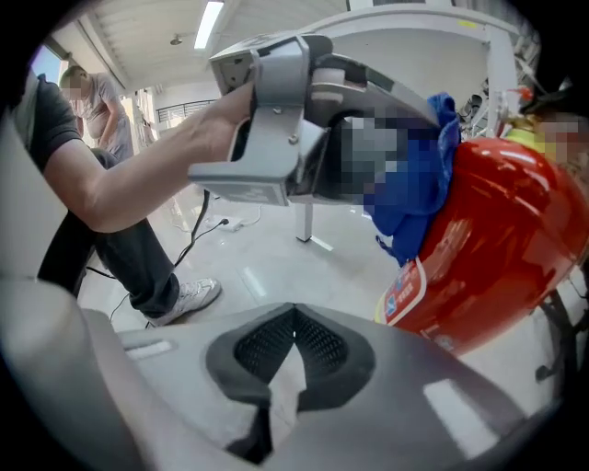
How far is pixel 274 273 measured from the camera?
0.476 m

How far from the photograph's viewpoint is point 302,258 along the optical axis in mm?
535

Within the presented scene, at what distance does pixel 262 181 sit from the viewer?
8.1 centimetres

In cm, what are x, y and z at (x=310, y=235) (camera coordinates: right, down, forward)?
(6.7, 0.0, 62.8)

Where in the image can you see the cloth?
(414, 189)

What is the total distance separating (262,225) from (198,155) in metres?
0.643

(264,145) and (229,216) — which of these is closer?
(264,145)

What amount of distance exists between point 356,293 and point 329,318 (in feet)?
1.311

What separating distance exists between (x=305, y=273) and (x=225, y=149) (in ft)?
1.425

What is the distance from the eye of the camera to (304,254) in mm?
550

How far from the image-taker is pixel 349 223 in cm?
73.4

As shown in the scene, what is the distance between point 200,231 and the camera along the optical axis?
720mm

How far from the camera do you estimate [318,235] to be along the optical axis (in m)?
0.653

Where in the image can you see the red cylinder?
[498,248]

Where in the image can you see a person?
(92, 101)

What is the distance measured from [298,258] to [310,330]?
18.59 inches

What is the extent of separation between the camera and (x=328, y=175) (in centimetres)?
11.7

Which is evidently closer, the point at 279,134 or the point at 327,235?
the point at 279,134

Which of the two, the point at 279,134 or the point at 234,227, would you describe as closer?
the point at 279,134

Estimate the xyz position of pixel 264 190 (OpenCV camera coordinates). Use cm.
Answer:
(-2.2, -3.2, 9.5)
